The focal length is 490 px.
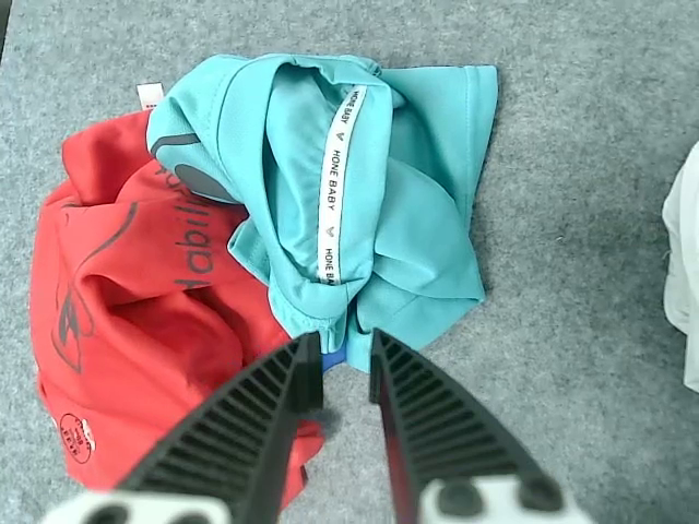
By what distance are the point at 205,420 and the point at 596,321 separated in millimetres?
241

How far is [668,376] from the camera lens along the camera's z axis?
0.259 metres

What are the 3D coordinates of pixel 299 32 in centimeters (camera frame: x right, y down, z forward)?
(-3.4, -16.1, 34.4)

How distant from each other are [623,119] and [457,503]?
278mm

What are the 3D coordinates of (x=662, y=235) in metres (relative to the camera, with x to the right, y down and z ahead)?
(0.171, -0.015, 0.269)

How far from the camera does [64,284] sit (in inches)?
11.63

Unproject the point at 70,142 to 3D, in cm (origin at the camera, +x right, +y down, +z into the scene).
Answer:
(-16.6, -7.2, 29.6)

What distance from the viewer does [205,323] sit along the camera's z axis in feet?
0.821

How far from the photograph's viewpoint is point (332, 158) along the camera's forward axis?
21.8cm

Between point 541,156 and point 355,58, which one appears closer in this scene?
point 355,58

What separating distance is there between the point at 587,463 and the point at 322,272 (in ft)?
0.573

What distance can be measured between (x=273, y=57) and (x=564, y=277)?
19.4 centimetres

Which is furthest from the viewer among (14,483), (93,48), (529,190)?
(93,48)

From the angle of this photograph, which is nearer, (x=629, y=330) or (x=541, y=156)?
(x=629, y=330)

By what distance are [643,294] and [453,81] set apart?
0.517ft

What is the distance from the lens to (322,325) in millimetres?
240

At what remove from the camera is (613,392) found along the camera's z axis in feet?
0.869

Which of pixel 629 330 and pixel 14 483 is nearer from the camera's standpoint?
pixel 629 330

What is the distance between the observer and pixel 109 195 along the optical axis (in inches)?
12.08

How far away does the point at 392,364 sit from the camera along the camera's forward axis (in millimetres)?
114

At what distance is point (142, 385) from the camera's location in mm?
241

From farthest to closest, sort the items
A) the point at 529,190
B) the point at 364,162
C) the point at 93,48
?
the point at 93,48
the point at 529,190
the point at 364,162

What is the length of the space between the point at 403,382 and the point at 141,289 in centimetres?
16.0
